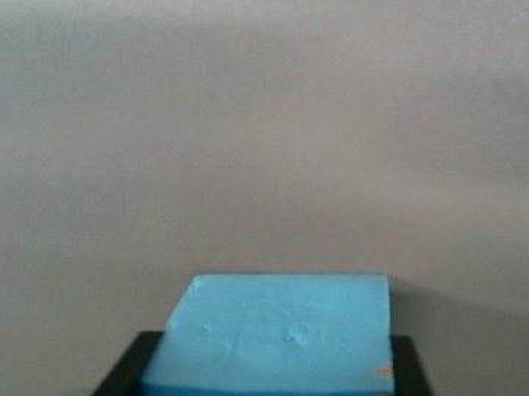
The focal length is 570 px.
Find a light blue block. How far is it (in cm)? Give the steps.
Location: (268, 385)
Edge pixels: (143, 391), (392, 391)
Apparent span = 392 − 143 = 249 px
Physical span ≈ 5.7 cm
Depth = focal length × physical span / apparent span = 570 × 5.7 / 249 = 13.0 cm
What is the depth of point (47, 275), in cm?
18.7
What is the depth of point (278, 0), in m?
0.157
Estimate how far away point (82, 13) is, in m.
0.163
